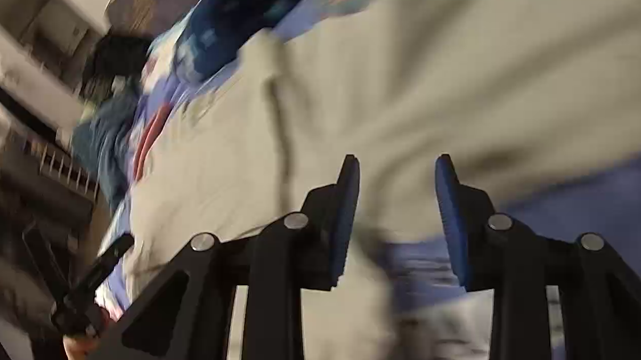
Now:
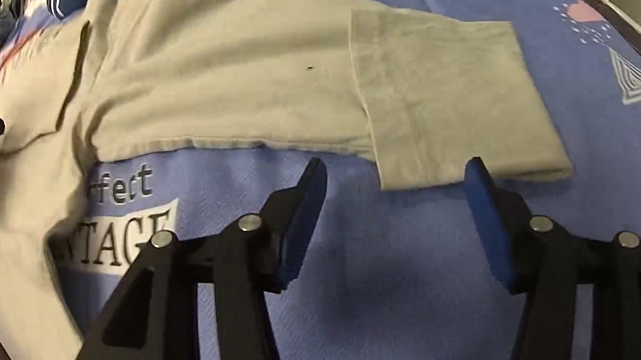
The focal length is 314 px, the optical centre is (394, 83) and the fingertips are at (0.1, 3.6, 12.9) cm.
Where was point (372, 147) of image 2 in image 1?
out of view
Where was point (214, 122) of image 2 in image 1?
[569, 151]
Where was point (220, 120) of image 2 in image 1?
[574, 147]
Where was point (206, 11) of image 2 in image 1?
[451, 23]
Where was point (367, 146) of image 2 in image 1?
out of view
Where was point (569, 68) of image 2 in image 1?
out of view
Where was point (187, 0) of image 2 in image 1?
[423, 16]
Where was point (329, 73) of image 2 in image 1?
out of view
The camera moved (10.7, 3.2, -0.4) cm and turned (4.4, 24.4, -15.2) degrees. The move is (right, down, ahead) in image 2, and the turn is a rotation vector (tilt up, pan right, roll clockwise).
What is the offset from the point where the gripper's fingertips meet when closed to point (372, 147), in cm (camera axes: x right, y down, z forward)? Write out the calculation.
Match in image 1: out of view, so can't triangulate
Estimated depth ≈ 14.1 cm
Right of the camera = (x − centre x) × depth ÷ focal length = (372 − 394) × 14.1 ÷ 314 = -1.0 cm
Down from the camera = (y − centre y) × depth ÷ focal length = (147 − 83) × 14.1 ÷ 314 = 2.9 cm
From the fingertips = (right, down, depth) − fingertips = (-1.0, 2.9, 14.1) − (0.1, 3.6, 12.9) = (-1.1, -0.7, 1.2) cm
If I closed now, would that point be between the fingertips? maybe
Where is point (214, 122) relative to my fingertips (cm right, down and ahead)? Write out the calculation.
Match in image 1: (569, 151)
Lens distortion: too large to triangulate
Estimated depth ≈ 14.5 cm
Right of the camera ≈ -9.5 cm
Down from the camera ≈ 2.1 cm
From the fingertips = (right, down, depth) − fingertips = (-9.5, 2.1, 14.5) − (0.1, 3.6, 12.9) = (-9.6, -1.5, 1.6) cm
If I closed now, would that point be between the fingertips? no
